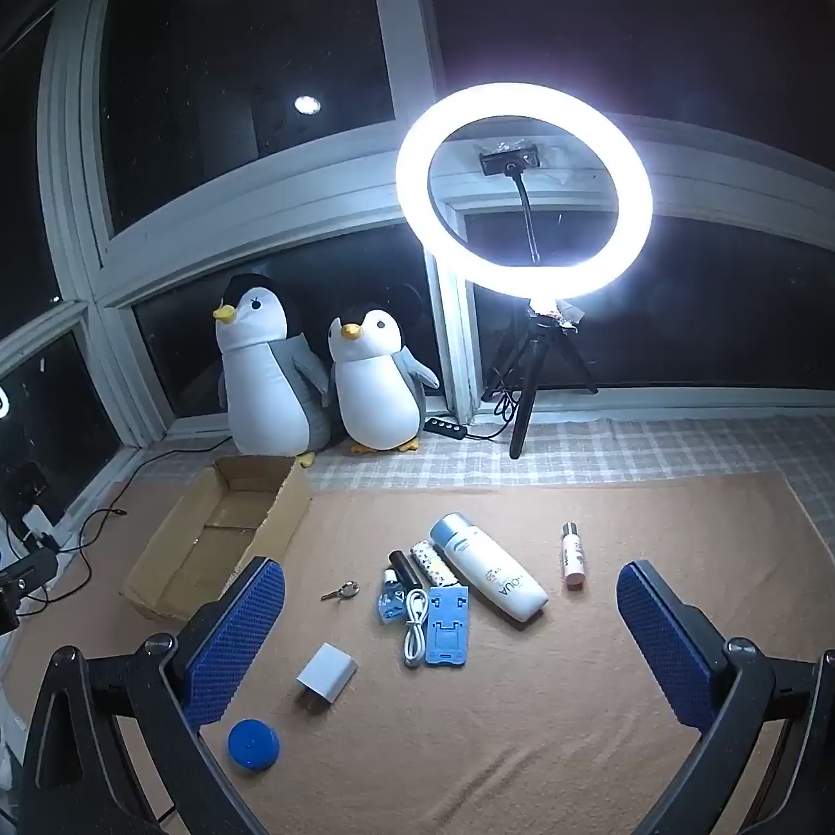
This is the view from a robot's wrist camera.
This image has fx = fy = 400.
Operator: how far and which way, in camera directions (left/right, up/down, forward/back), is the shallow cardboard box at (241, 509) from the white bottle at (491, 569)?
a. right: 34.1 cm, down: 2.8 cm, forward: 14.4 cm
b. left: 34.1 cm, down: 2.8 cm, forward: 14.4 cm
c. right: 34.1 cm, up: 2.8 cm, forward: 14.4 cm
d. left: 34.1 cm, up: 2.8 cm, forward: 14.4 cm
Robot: d
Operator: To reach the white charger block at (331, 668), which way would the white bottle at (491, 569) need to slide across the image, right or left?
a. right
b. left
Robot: b
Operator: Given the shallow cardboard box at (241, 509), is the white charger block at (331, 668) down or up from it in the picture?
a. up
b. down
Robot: b
